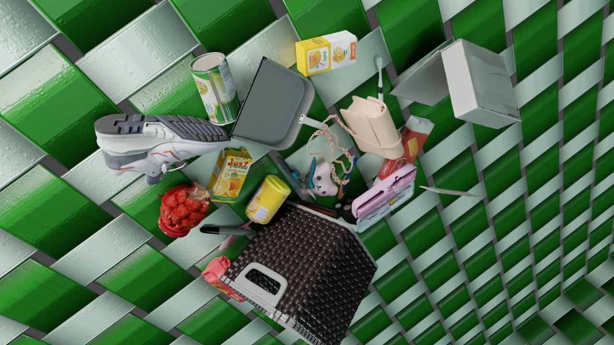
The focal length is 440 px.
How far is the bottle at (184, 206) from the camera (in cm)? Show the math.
Opposite edges: (183, 184), (183, 236)
True size ≈ 11.0 cm
Size in the image = 236 - 184 = 52 px
Distance = focal length · true size / size in the image = 440 · 11.0 / 52 = 93.1 cm
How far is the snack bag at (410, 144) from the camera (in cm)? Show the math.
Opposite edges: (414, 115), (374, 185)
True size ≈ 21.4 cm
Size in the image = √((414 - 374)² + (185 - 115)²) = 81 px
Distance = focal length · true size / size in the image = 440 · 21.4 / 81 = 116.2 cm
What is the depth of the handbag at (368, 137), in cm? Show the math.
Opposite edges: (307, 153), (389, 112)
True size ≈ 20.9 cm
Size in the image = √((389 - 307)² + (153 - 112)²) = 92 px
Distance = focal length · true size / size in the image = 440 · 20.9 / 92 = 100.0 cm
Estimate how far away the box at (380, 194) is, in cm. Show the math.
Opposite edges: (353, 215), (416, 169)
True size ≈ 20.7 cm
Size in the image = √((416 - 353)² + (215 - 169)²) = 78 px
Distance = focal length · true size / size in the image = 440 · 20.7 / 78 = 116.8 cm
